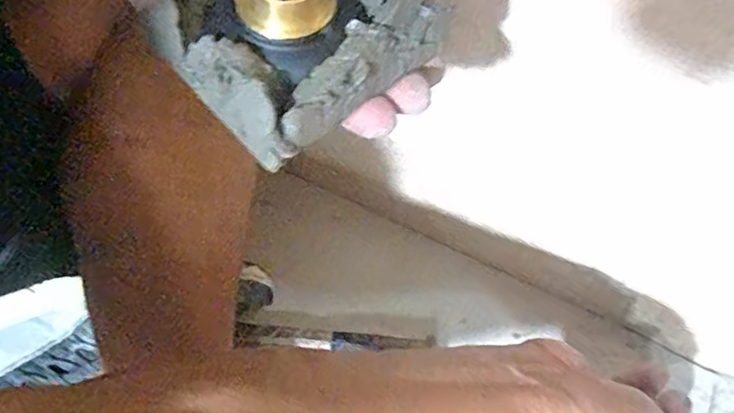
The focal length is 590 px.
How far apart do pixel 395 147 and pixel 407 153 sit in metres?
0.012

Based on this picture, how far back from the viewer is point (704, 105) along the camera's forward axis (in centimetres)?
34.6

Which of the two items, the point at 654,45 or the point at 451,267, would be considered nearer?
the point at 654,45

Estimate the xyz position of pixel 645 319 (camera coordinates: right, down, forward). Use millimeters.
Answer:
(212, 86, 487)

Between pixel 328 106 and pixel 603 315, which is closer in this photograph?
pixel 328 106

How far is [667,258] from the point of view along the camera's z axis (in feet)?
1.418

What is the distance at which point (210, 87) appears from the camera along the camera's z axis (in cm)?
23.0

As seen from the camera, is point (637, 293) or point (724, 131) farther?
point (637, 293)

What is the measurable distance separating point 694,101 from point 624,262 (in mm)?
147

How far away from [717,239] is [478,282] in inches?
7.41

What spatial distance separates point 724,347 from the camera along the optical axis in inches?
18.40

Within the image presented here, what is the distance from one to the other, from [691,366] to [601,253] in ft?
0.388

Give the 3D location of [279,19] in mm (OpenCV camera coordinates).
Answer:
(-35, -74, 224)

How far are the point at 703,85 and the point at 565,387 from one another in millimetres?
179

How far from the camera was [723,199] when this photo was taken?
0.380 metres

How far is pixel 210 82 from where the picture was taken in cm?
22.9

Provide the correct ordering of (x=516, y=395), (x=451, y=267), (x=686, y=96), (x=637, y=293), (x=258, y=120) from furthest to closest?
1. (x=451, y=267)
2. (x=637, y=293)
3. (x=686, y=96)
4. (x=516, y=395)
5. (x=258, y=120)

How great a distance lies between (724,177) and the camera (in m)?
0.371

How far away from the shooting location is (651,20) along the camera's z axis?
0.328 metres

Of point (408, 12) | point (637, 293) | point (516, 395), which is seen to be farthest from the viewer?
point (637, 293)

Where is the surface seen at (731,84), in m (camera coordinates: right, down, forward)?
(0.191, -0.065, 0.330)

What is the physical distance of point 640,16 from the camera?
0.329 m

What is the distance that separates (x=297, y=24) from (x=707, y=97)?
0.792 ft
